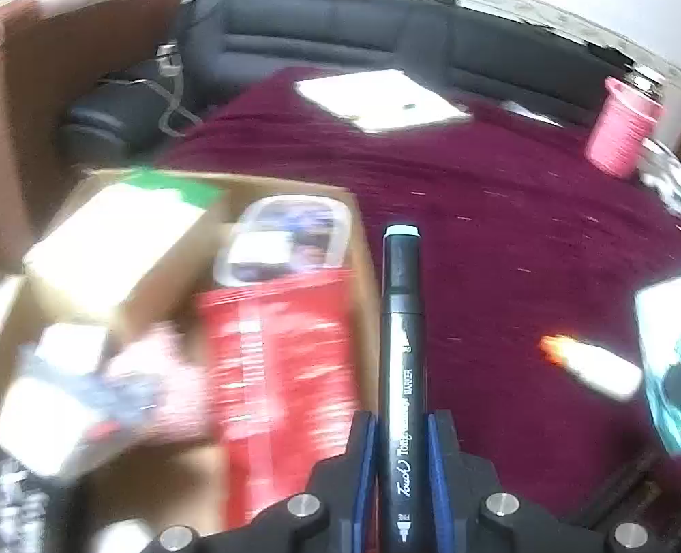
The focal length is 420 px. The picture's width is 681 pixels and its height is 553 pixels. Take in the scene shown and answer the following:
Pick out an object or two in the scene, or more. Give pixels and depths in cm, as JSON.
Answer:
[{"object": "marker", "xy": [401, 426], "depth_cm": 10.4}]

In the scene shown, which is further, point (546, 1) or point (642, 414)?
point (546, 1)

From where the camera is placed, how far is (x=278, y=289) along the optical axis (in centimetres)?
22.7

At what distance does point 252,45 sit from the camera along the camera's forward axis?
1324mm

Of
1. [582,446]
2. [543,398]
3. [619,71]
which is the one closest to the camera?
[582,446]

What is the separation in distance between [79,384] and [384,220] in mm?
270

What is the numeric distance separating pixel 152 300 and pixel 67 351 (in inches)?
2.07

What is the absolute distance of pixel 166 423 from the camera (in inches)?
6.66

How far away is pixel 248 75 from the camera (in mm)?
1321

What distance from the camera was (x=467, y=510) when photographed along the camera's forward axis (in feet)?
0.22

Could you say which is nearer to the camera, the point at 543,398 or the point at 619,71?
the point at 543,398

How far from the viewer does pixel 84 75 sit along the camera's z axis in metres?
1.06

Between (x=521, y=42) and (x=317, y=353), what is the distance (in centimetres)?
153.4

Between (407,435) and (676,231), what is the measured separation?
0.59 metres

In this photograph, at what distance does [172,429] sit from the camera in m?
0.17

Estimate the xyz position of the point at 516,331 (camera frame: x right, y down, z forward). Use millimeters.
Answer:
(126, 39, 280)

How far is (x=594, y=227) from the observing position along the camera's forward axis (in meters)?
0.41

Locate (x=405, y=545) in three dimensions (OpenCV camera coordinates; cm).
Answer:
(1.4, 6.6, 8.7)
